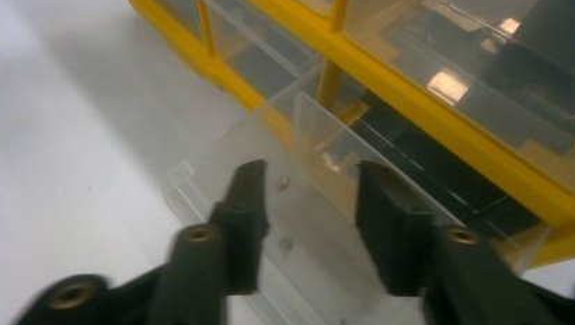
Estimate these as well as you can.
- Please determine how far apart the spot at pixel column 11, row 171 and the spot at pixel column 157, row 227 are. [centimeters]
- 12.3 centimeters
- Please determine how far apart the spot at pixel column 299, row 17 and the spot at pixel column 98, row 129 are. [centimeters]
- 19.3 centimeters
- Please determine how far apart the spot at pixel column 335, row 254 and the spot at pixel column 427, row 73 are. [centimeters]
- 13.2 centimeters
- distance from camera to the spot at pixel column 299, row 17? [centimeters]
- 14.5 centimeters
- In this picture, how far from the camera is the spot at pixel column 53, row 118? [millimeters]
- 248 millimeters
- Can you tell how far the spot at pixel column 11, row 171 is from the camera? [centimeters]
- 22.3 centimeters
